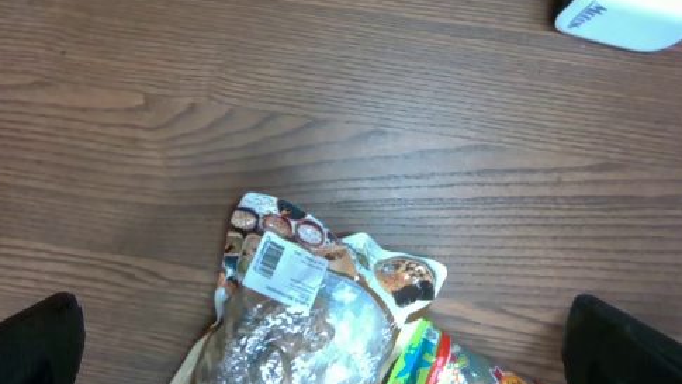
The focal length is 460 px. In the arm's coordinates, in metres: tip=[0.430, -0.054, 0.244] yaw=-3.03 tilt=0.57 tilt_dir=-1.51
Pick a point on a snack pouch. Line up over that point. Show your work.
Snack pouch: at (325, 297)
Going straight down, the gripper lands at: (306, 243)
Gap right in the picture ≈ 0.013 m
Gap up in the picture ≈ -0.036 m
Picture right, in the arm's axes = (cos(yaw), sin(yaw)) = (cos(-3.03), sin(-3.03)) = (-0.994, -0.111)
Picture up, in the arm's axes = (-sin(yaw), cos(yaw)) = (0.111, -0.994)
Move = gap right * picture right + gap up * picture up = 0.013 * (-0.994, -0.111) + (-0.036) * (0.111, -0.994) = (-0.017, 0.034) m
Target = tip + move = (0.430, -0.054) + (-0.017, 0.034) = (0.413, -0.020) m
Distance to move = sqrt((-0.017)^2 + 0.034^2) = 0.038 m
Lined up already (within 0.02 m)? 0.038 >= 0.02, so no
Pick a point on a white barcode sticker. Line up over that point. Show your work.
White barcode sticker: at (284, 274)
Going straight down, the gripper lands at: (306, 243)
Gap right in the picture ≈ -0.013 m
Gap up in the picture ≈ -0.022 m
Picture right, in the arm's axes = (cos(yaw), sin(yaw)) = (cos(-3.03), sin(-3.03)) = (-0.994, -0.111)
Picture up, in the arm's axes = (-sin(yaw), cos(yaw)) = (0.111, -0.994)
Move = gap right * picture right + gap up * picture up = -0.013 * (-0.994, -0.111) + (-0.022) * (0.111, -0.994) = (0.010, 0.023) m
Target = tip + move = (0.430, -0.054) + (0.010, 0.023) = (0.440, -0.031) m
Distance to move = sqrt(0.010^2 + 0.023^2) = 0.025 m
Lined up already (within 0.02 m)? 0.025 >= 0.02, so no
